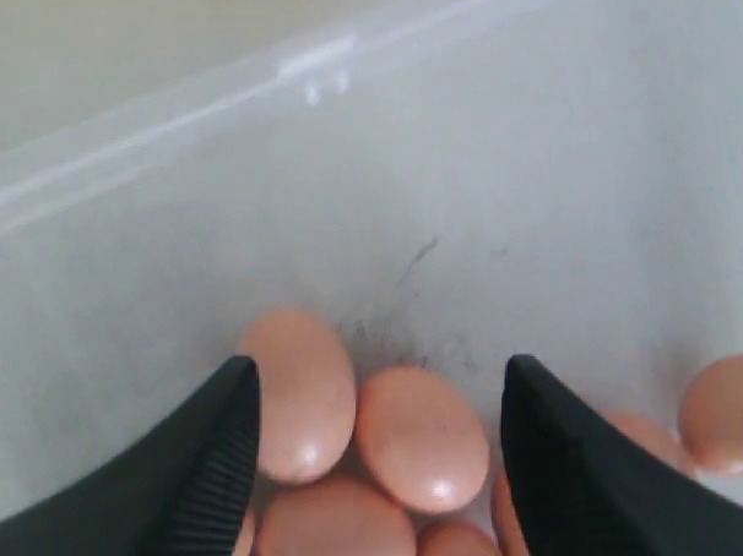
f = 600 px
1. The smooth orange-brown oval egg located at (309, 390) — how far ahead of the fingertips along the approach axis in cm?
6.6cm
2. The gripper must shift which way to line up with the smooth orange-brown oval egg located at (309, 390), left or right?
left
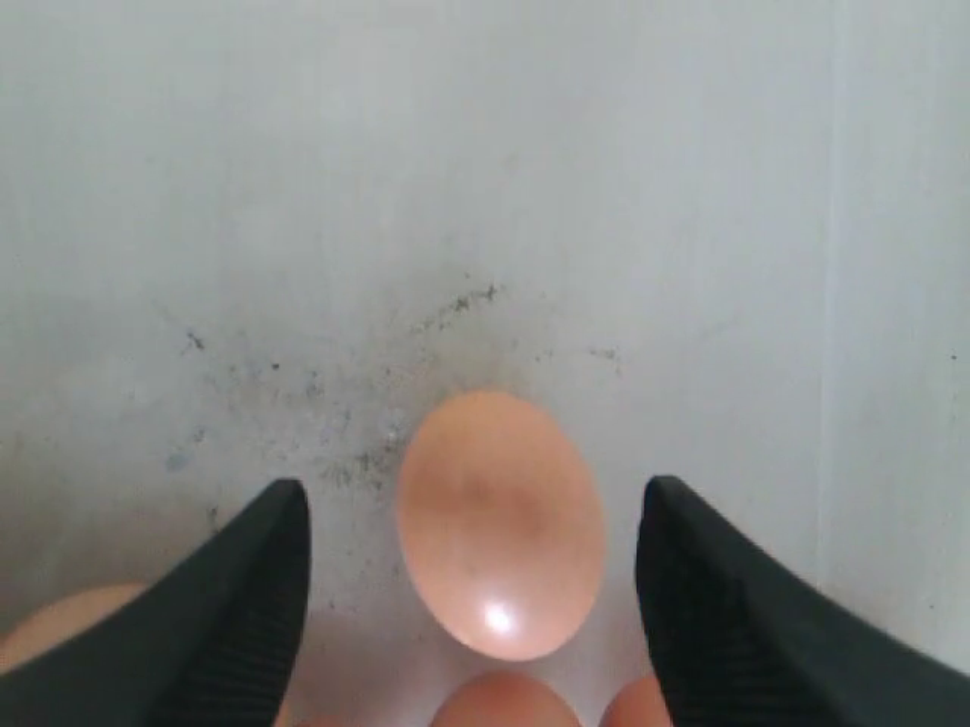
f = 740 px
3. The smooth orange-brown oval egg located at (500, 511) — how far ahead of the fingertips along the approach axis in cm?
1.8cm
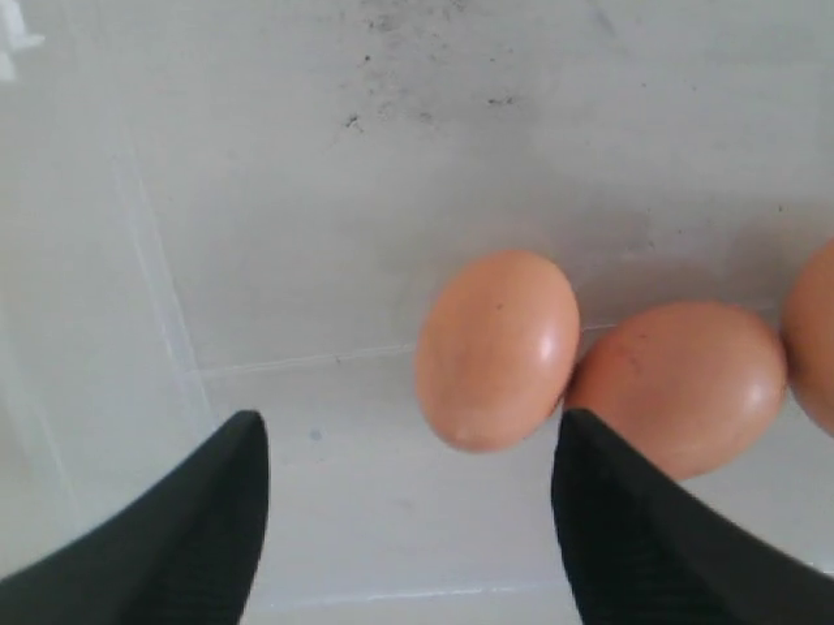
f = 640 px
4. The smooth orange-brown oval egg located at (499, 337) — how far ahead of the fingertips along the approach axis in cm?
4.4cm
